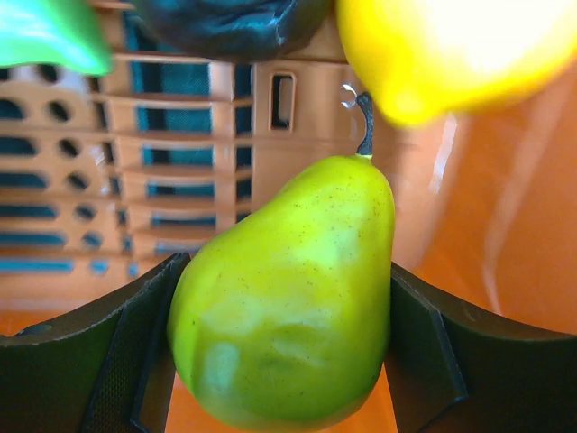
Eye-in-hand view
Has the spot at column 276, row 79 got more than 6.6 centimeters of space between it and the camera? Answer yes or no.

Yes

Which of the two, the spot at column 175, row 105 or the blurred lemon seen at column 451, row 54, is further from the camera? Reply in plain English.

Of the spot at column 175, row 105 and the blurred lemon seen at column 451, row 54, the one sitting further away is the spot at column 175, row 105.

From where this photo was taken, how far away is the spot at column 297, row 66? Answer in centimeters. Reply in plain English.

The spot at column 297, row 66 is at a depth of 14.1 centimeters.

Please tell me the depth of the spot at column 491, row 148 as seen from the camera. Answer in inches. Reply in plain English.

The distance between the lens and the spot at column 491, row 148 is 5.1 inches.

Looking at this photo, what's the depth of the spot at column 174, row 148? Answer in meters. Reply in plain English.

The spot at column 174, row 148 lies at roughly 0.154 meters from the camera.

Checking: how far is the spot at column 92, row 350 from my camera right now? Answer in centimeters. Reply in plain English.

The range from the camera to the spot at column 92, row 350 is 6.9 centimeters.

